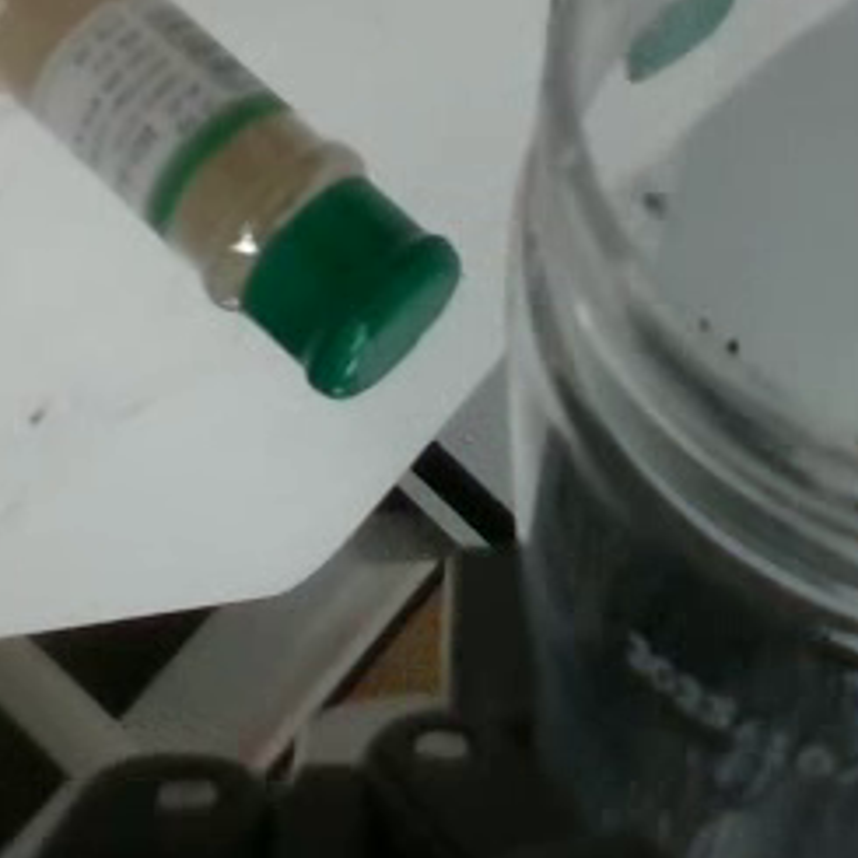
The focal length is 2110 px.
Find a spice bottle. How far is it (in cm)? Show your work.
Location: (281, 222)
Endpoints: (144, 212), (260, 82)
Apparent size = sqrt((260 - 144)^2 + (212 - 82)^2) = 174 px
True size: about 3.2 cm
Distance = focal length * true size / apparent size = 2110 * 3.2 / 174 = 38.8 cm
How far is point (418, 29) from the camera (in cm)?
54.9
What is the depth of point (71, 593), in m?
0.643
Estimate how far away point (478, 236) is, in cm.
69.2
